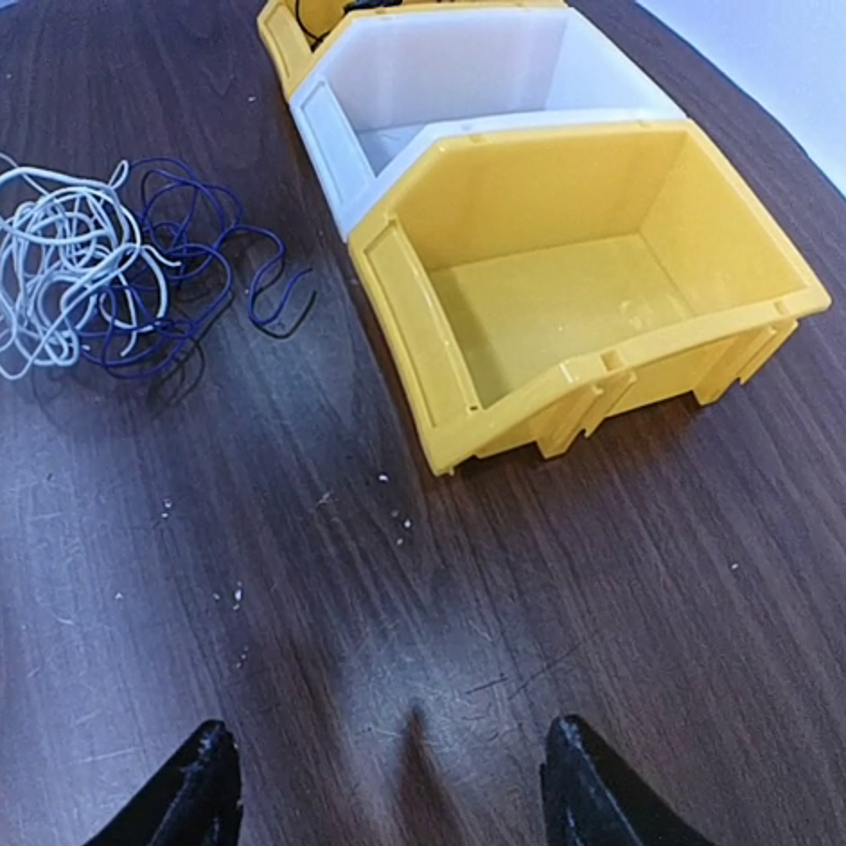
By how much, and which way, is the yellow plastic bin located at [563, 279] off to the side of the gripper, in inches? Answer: right: 3.5 in
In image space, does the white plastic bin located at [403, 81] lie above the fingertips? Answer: yes
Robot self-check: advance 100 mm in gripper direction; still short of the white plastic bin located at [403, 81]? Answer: yes
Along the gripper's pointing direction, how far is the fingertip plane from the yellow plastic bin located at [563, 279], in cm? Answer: about 24.0 cm
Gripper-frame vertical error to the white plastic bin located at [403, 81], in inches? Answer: up: 5.7 in
